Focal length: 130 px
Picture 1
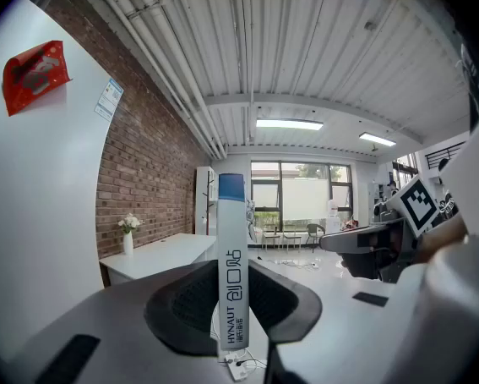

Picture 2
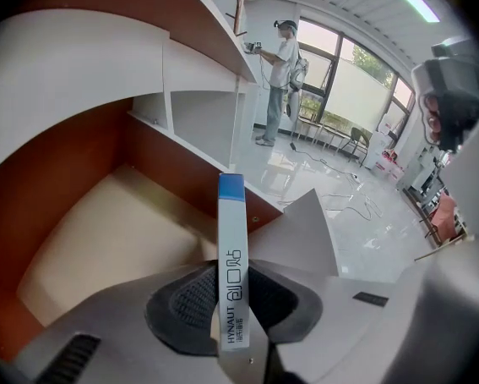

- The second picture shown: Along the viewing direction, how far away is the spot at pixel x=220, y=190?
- 0.10 metres.
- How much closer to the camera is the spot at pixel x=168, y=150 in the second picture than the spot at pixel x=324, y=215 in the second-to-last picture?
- 3.52 metres.
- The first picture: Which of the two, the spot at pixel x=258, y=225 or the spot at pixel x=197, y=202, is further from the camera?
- The spot at pixel x=258, y=225.
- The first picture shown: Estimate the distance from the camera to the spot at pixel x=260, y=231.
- 3.48 metres.
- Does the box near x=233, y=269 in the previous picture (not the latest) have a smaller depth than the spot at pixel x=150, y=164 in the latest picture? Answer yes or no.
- Yes.
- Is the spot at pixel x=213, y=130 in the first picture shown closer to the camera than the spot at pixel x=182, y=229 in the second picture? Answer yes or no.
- No.
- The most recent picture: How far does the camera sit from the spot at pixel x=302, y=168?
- 1.50 metres.
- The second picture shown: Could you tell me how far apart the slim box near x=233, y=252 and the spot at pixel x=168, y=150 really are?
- 0.14 metres.
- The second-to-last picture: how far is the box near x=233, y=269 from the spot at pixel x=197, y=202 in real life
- 2.33 metres.
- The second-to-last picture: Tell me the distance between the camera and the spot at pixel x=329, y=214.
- 3.17 metres.
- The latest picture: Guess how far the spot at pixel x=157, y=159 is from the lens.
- 0.16 metres.
